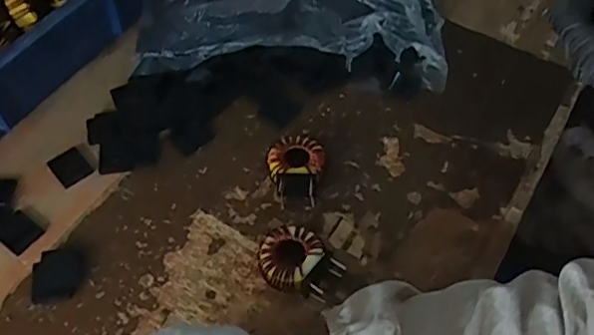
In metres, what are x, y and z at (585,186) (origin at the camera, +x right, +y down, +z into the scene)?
(0.274, 0.018, 0.547)

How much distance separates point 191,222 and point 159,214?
1.11 inches

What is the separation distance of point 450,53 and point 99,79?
1.124ft

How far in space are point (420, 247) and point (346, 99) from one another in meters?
0.17

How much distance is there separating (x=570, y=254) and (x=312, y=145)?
27.1cm

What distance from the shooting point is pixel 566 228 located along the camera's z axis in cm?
54.0

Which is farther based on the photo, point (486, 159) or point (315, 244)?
point (486, 159)

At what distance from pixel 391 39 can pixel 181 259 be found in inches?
10.90

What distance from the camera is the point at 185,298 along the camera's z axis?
43.5cm

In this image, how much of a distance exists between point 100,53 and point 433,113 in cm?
33.0

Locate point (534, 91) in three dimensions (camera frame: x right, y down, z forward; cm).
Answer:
(22.2, -7.1, 53.9)

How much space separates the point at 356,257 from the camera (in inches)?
17.93

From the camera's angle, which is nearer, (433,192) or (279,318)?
(279,318)

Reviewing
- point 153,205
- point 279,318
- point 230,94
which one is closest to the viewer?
point 279,318

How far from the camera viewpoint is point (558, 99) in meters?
0.54

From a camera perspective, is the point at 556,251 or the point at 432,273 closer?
the point at 432,273

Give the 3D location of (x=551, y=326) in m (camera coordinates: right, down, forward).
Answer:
(0.161, 0.100, 0.364)

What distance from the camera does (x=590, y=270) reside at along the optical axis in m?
0.36

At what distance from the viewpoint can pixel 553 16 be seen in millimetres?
451

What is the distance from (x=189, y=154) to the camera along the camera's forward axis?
0.51 meters

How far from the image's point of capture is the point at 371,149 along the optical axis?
508 millimetres

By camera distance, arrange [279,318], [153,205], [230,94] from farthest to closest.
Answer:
[230,94]
[153,205]
[279,318]

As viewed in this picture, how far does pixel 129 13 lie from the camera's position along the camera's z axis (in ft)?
1.90
